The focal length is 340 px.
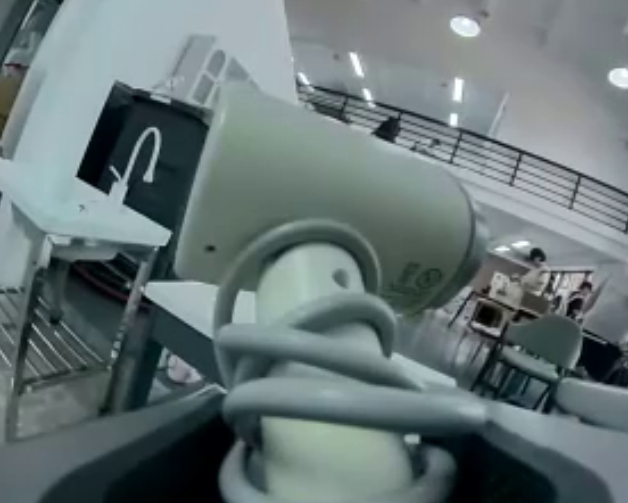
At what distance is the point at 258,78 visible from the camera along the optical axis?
3769mm

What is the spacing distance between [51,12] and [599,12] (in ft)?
25.898

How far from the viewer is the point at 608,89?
5457mm

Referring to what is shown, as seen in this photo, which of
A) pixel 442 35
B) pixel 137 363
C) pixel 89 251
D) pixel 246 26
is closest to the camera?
pixel 137 363

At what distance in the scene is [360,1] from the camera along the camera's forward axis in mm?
6831

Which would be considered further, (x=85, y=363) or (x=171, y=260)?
(x=171, y=260)

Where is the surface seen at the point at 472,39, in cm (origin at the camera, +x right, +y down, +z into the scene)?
(344.5, -462.0, 627.1)

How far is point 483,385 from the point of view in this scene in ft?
8.362

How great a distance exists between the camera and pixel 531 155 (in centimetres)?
600.6

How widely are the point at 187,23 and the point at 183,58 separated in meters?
0.303

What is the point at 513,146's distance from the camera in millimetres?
6094

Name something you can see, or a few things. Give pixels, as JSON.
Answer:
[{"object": "grey cord", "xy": [335, 401]}]

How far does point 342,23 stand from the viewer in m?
7.124

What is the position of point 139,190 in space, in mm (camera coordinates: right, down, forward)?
(-850, -292, 1561)

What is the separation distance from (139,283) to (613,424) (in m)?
1.322

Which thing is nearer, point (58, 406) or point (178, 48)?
point (58, 406)

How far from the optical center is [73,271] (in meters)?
1.603

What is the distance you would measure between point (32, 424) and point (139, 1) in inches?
73.57
